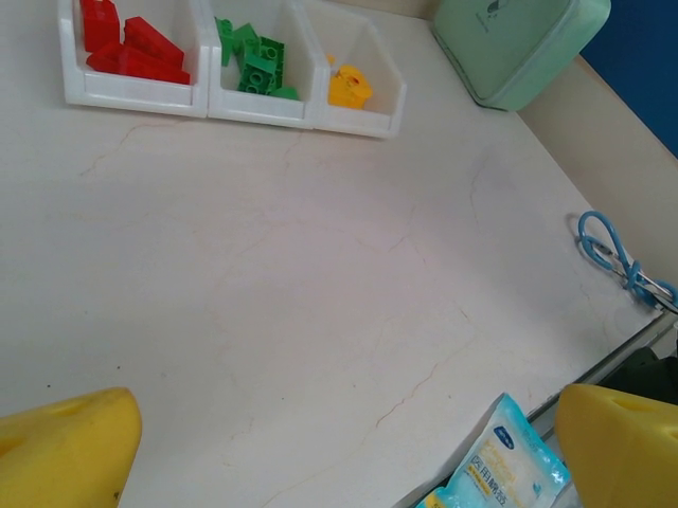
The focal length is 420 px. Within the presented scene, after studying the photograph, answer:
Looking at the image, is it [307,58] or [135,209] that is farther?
[307,58]

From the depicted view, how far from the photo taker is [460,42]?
0.767 meters

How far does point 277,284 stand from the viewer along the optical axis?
0.376m

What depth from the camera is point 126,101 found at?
14.71 inches

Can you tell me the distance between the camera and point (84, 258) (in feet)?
1.035

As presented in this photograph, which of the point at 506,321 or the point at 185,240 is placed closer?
the point at 185,240

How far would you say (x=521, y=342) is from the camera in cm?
47.2

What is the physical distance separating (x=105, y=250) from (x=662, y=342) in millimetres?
719

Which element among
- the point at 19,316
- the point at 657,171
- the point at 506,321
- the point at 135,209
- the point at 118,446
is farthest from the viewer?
the point at 657,171

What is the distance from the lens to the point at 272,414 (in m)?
0.315

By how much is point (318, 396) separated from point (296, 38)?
0.395 m

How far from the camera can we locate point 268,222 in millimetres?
408

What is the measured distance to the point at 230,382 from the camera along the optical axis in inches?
12.39

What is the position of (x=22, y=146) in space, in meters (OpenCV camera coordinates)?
(-0.262, -0.089, 0.341)

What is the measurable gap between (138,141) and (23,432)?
0.374m

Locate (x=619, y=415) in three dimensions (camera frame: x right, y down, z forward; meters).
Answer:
(0.050, 0.029, 0.074)

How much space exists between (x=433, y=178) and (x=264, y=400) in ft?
1.238
